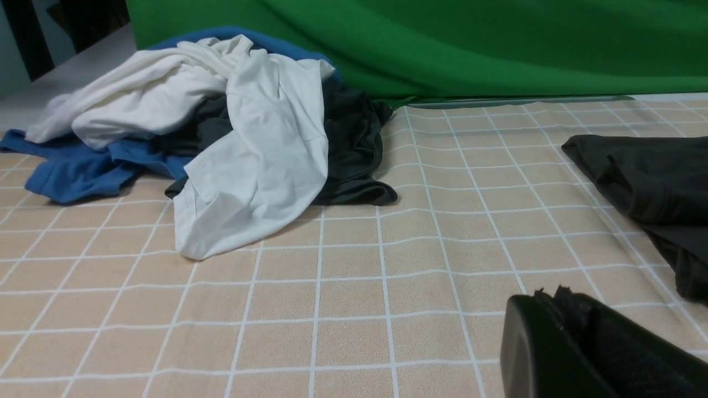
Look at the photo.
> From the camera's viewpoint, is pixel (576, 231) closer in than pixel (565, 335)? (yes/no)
no
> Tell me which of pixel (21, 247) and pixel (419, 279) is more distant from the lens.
pixel (21, 247)
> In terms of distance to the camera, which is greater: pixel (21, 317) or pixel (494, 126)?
pixel (494, 126)
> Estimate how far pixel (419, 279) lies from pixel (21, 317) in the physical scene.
27.2 cm
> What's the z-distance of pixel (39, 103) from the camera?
69.6 cm
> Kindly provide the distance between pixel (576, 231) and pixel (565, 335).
32.5 cm
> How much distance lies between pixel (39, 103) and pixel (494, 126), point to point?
61.1 cm
